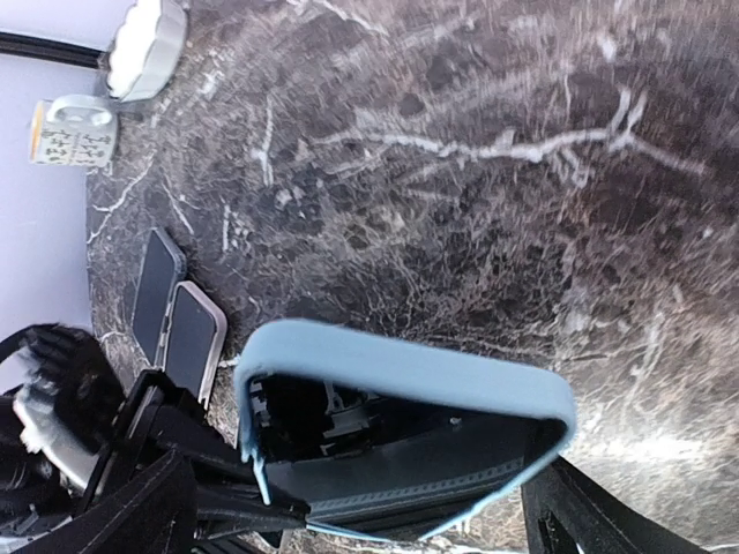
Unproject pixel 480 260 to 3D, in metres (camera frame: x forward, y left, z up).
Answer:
(0.194, -0.062, 0.009)

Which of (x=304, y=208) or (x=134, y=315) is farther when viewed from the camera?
(x=134, y=315)

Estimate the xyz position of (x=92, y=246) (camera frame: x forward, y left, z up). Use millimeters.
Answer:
(527, 420, 50)

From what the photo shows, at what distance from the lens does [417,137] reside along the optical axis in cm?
21.0

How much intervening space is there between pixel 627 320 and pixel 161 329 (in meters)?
0.394

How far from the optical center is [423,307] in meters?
0.215

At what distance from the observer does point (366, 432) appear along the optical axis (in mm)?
87

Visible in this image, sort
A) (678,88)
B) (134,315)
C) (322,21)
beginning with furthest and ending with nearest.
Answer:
(134,315)
(322,21)
(678,88)

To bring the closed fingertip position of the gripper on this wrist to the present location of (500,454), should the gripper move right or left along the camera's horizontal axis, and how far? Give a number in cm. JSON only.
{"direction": "right", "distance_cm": 3.4}

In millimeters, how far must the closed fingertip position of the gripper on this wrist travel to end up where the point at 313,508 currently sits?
69

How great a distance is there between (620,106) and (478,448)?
0.165 m

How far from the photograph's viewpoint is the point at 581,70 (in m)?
0.155

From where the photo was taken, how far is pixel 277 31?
0.269 meters

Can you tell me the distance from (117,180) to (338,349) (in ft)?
1.725

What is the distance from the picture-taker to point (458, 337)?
0.667 feet

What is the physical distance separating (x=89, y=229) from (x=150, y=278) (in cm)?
28.6

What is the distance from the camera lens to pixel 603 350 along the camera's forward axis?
0.525 feet

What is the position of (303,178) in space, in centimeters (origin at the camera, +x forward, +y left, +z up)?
(25.9, 3.7, 6.7)

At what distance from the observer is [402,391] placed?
68mm

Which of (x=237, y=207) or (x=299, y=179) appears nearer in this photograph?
(x=299, y=179)

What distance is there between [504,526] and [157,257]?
374mm

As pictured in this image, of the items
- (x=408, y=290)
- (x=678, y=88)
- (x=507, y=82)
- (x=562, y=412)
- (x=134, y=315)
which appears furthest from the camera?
(x=134, y=315)

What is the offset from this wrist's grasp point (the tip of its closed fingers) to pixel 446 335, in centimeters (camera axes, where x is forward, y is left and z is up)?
(11.4, -4.7, 2.1)

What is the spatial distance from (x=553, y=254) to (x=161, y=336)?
1.203ft

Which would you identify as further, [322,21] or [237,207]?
[237,207]

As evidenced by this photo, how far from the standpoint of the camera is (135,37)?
34.5 centimetres

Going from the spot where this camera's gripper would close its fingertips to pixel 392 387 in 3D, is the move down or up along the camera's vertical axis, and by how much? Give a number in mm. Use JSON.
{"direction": "up", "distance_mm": 33}
